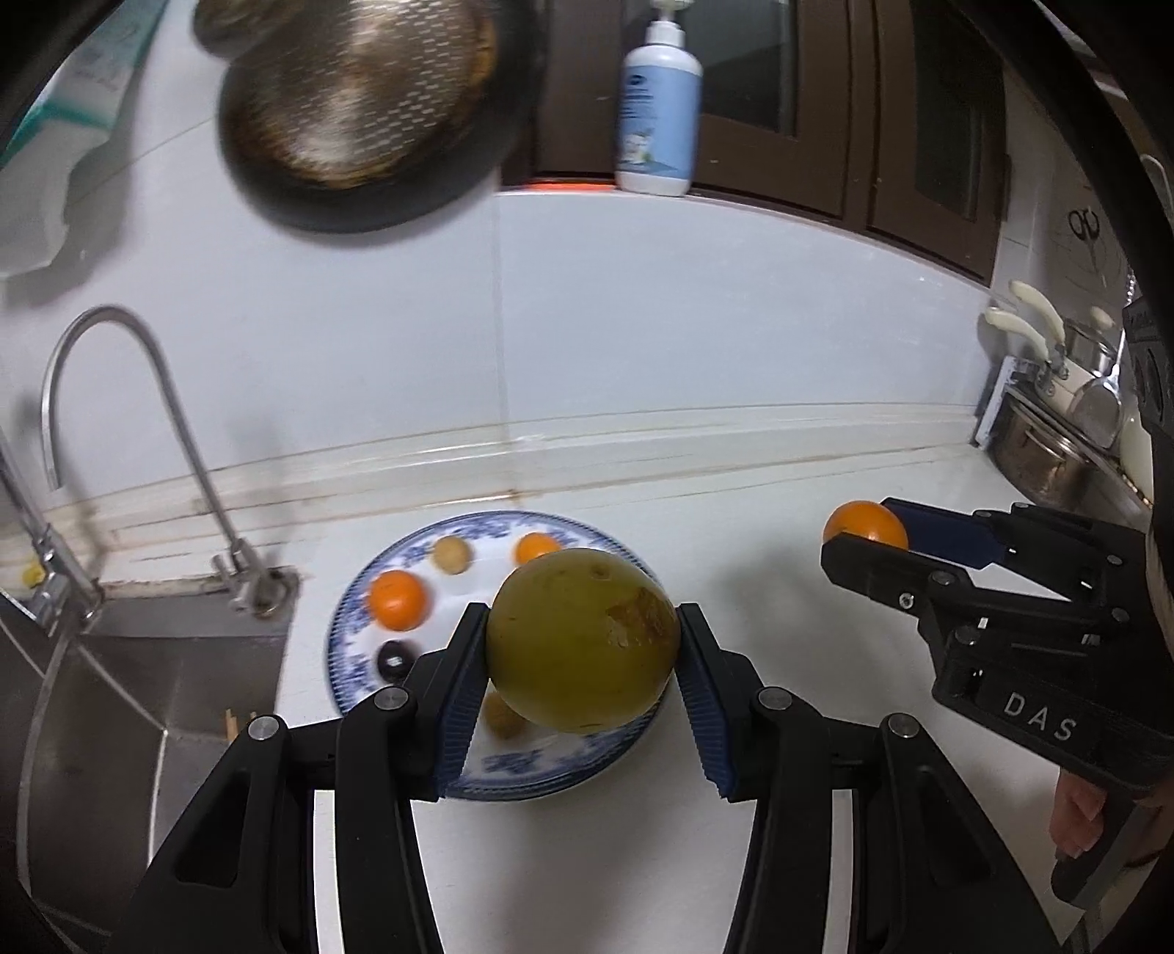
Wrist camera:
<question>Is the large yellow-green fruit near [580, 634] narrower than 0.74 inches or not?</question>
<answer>No</answer>
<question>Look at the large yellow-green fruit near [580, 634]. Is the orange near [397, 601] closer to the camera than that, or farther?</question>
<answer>Farther</answer>
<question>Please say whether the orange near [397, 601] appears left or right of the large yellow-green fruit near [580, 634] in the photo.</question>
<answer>Left</answer>
